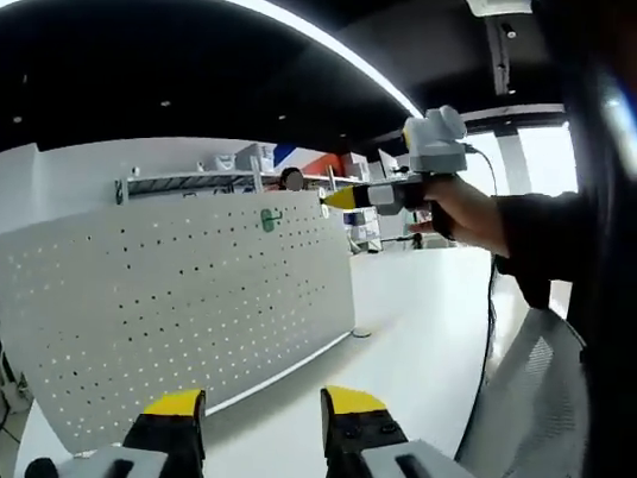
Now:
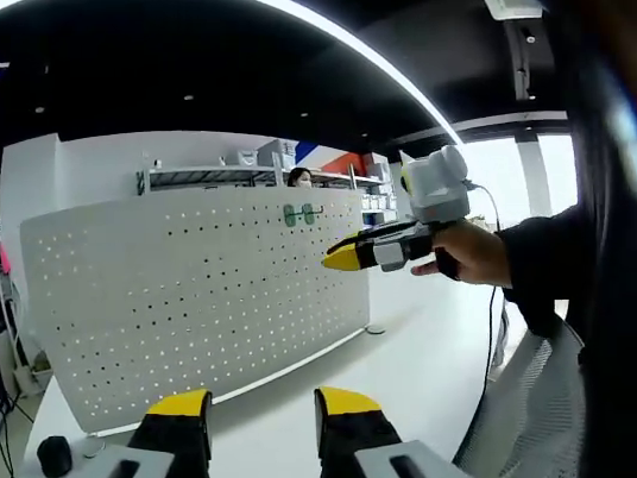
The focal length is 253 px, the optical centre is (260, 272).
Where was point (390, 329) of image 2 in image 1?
[376, 332]
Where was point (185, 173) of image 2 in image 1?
[164, 179]
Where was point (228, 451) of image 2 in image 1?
[217, 468]
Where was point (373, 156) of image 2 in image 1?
[352, 156]
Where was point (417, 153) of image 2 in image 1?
[396, 151]
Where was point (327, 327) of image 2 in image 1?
[312, 333]
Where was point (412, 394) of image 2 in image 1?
[405, 398]
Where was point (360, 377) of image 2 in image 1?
[349, 383]
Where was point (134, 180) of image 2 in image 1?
[113, 188]
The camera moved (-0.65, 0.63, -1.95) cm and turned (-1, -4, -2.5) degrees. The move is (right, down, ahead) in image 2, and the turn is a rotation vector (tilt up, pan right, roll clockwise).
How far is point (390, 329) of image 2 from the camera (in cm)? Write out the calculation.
In image 1: (376, 332)
Lens distortion: too large to triangulate
Estimated depth ≈ 59.0 cm
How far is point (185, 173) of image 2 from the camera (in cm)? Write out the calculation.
In image 1: (164, 179)
Lens distortion: too large to triangulate
Estimated depth ≈ 232.6 cm
